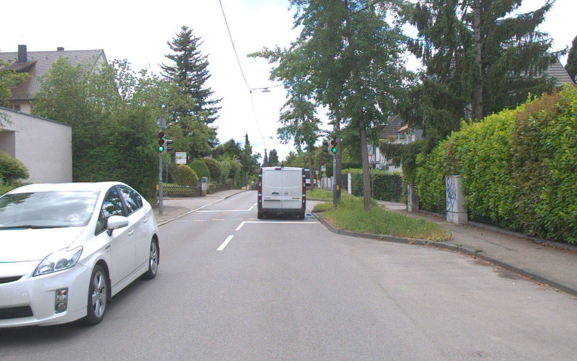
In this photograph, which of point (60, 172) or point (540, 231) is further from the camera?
point (60, 172)

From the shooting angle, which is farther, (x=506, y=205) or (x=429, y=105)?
(x=429, y=105)

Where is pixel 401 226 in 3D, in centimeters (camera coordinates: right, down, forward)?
(283, 109, 1376)

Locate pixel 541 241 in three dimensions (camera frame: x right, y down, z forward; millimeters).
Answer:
(5557, 1278, 12147)

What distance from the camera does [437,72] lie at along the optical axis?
25.9 meters

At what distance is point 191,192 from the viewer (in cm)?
4113

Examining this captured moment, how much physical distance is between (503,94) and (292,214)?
10.2 metres

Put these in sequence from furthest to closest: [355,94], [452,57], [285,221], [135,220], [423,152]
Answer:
1. [452,57]
2. [423,152]
3. [285,221]
4. [355,94]
5. [135,220]

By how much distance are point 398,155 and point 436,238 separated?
11814mm

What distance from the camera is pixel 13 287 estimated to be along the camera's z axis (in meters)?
5.79

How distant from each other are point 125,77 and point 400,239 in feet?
64.1

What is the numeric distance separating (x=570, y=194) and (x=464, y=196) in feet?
20.6

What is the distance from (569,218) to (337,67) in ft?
26.8

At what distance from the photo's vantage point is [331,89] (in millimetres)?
17716

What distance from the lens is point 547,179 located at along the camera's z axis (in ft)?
38.0

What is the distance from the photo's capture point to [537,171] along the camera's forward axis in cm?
1204

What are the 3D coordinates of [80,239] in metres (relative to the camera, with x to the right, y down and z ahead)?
(-2.35, 0.64, 6.22)

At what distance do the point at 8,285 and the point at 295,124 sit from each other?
3713 centimetres

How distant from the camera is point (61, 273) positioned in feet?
18.9

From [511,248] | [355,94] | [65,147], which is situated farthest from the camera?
[65,147]

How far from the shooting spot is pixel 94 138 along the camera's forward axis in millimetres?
27158

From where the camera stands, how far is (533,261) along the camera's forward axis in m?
9.61

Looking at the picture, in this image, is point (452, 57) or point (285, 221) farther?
point (452, 57)
